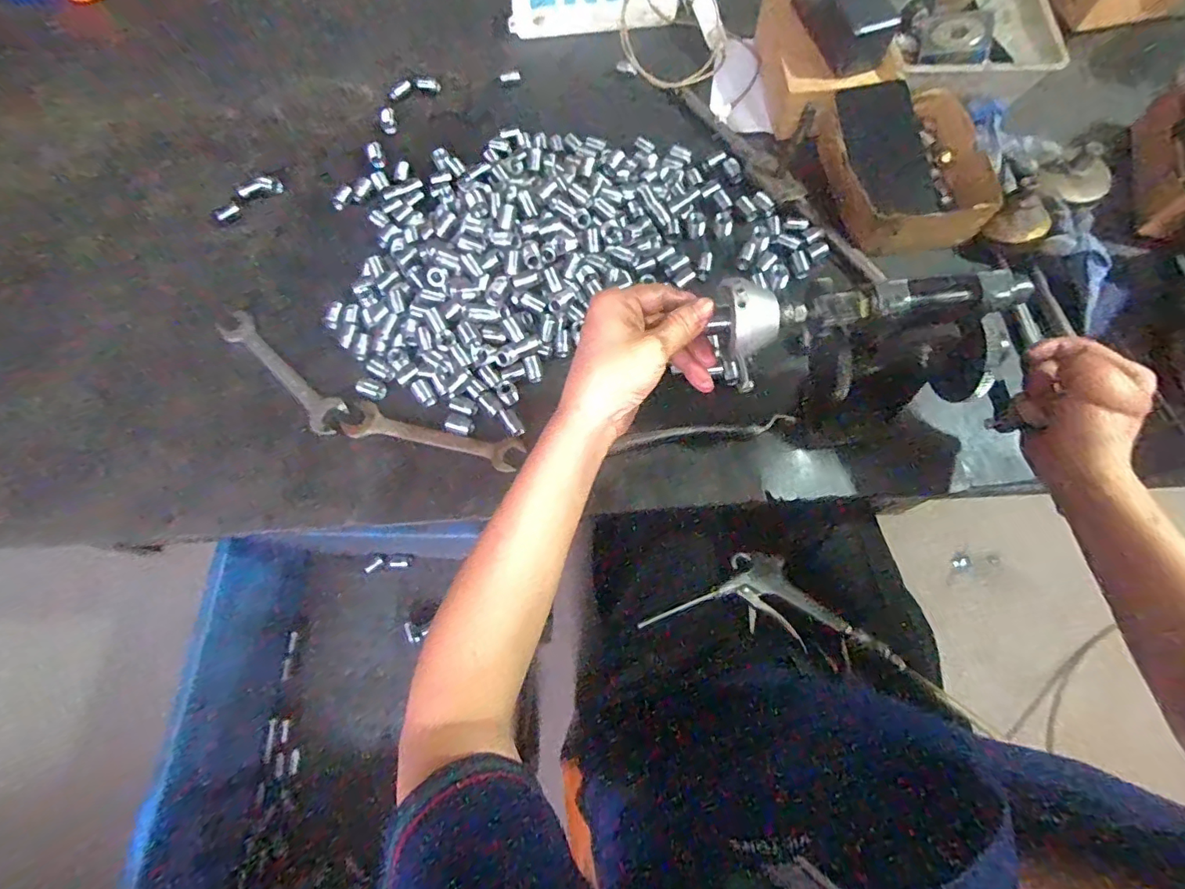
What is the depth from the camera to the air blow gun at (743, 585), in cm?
56.1
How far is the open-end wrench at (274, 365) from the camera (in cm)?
54.1
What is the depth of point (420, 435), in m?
0.51
